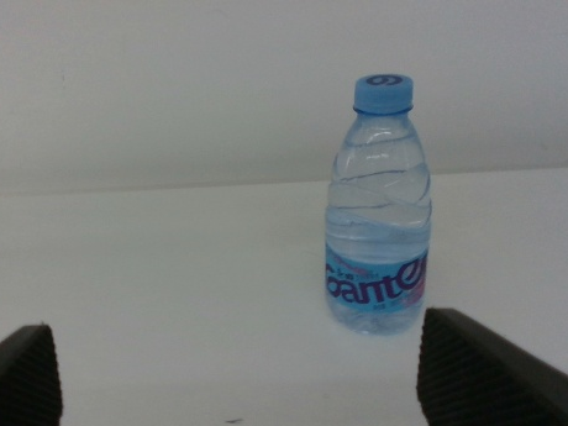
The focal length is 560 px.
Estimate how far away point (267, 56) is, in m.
0.597
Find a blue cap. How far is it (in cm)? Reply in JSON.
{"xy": [383, 90], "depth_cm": 30.7}
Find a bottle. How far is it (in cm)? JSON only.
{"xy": [380, 185], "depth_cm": 32.6}
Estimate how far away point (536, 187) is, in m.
0.556
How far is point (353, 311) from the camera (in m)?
0.351
